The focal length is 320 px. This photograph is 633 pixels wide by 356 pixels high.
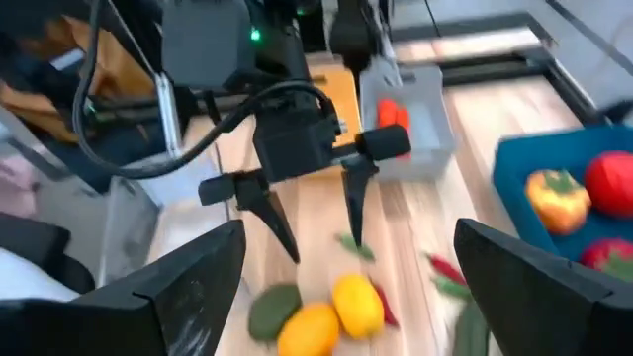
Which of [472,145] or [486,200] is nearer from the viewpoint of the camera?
[486,200]

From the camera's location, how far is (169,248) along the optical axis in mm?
494

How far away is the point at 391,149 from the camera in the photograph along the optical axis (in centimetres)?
27.0

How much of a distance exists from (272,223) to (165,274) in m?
0.222

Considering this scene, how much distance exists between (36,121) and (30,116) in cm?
2.1

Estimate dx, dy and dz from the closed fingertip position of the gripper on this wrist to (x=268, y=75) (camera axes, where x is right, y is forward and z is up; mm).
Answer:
(-49, 121, 93)

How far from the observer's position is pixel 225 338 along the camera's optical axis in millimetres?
404

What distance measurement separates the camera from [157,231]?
1.687 feet

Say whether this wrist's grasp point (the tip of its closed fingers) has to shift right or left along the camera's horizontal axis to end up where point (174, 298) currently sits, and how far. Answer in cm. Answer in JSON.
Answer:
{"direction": "left", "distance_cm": 4.0}

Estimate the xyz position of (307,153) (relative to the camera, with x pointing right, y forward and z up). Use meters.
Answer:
(-0.010, 0.221, 0.018)

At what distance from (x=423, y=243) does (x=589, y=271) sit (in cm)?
39.7

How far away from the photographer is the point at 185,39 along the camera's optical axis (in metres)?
0.199

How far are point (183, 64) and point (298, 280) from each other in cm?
32.2

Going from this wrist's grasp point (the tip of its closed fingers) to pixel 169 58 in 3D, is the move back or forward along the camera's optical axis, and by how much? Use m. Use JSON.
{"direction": "forward", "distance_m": 0.093}

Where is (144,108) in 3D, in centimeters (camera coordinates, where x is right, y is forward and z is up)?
(-39.3, 71.3, 16.0)

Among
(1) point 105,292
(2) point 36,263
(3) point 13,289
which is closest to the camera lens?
(1) point 105,292

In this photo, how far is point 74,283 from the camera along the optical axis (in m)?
0.685

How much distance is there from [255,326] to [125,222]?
258 millimetres

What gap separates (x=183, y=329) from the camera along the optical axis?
0.225 ft

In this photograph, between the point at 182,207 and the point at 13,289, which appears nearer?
the point at 182,207

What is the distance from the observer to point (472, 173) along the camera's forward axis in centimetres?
51.6

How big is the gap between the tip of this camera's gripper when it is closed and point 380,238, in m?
0.368

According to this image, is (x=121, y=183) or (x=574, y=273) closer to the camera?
(x=574, y=273)

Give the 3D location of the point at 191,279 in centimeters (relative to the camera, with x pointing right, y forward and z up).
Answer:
(-2.9, 7.1, -2.2)

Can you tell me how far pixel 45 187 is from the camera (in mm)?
1153

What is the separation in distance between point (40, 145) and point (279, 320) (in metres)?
1.391

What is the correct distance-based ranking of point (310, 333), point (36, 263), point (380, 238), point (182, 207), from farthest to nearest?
point (36, 263)
point (182, 207)
point (380, 238)
point (310, 333)
